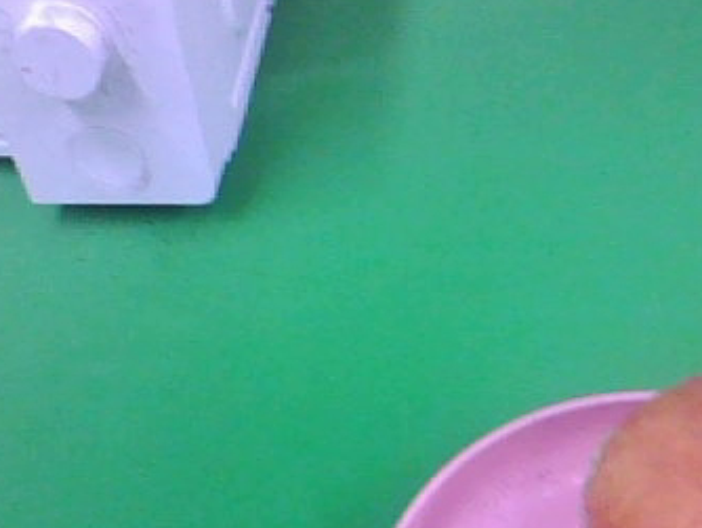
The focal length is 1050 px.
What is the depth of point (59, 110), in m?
0.470
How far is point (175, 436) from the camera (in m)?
0.440
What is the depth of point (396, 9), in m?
0.617
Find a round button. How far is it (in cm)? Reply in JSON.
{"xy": [62, 49], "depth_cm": 42.5}
